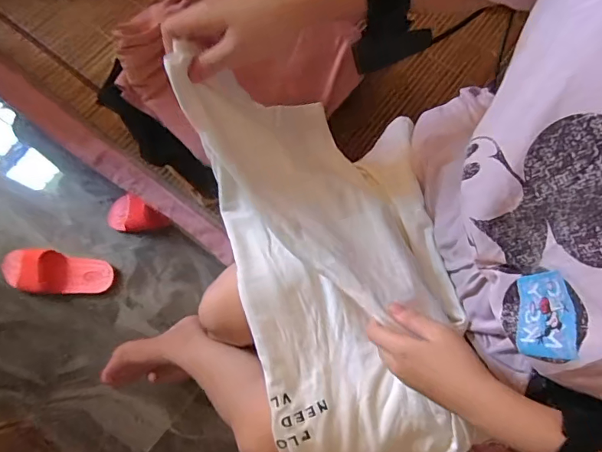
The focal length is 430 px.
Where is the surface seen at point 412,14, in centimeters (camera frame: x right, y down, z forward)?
(10.3, -18.9, 40.7)

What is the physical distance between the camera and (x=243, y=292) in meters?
0.48

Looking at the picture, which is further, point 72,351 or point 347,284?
point 72,351

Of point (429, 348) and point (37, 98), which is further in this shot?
point (37, 98)

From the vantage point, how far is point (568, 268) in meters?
0.26

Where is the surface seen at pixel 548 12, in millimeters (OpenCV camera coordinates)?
(145, -123, 256)

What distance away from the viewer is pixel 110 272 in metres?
0.97

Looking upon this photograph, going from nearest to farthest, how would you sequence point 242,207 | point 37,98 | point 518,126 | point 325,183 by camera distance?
point 518,126, point 325,183, point 242,207, point 37,98

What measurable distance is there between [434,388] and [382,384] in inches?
3.72

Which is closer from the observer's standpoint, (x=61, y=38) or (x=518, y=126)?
(x=518, y=126)

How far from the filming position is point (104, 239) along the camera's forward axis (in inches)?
39.27

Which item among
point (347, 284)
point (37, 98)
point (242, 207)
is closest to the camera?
point (347, 284)

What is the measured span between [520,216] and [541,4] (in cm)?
13.1

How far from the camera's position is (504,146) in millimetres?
275

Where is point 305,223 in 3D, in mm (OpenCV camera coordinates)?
(6, -1, 436)

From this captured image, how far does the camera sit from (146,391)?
2.984ft

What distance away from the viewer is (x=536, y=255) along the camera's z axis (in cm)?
29.5

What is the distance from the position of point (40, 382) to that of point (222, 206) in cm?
72.4

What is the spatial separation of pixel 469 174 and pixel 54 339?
967 mm

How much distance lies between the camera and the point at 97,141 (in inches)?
25.47

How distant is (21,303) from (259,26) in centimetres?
89.7

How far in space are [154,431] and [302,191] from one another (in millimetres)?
694

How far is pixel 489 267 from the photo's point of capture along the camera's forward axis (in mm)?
344
